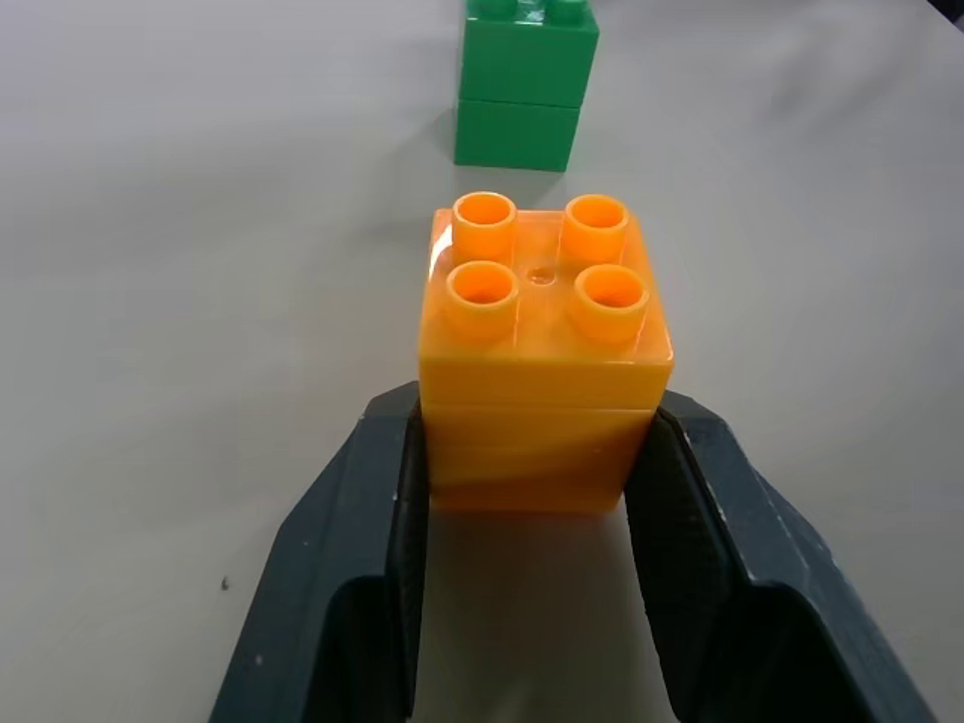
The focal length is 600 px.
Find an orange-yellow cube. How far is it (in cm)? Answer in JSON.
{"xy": [544, 363], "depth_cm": 7.5}
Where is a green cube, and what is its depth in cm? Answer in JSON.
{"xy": [527, 91], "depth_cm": 16.8}
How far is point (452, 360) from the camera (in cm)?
7.5
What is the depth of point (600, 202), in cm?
9.1
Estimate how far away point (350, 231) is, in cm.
16.0
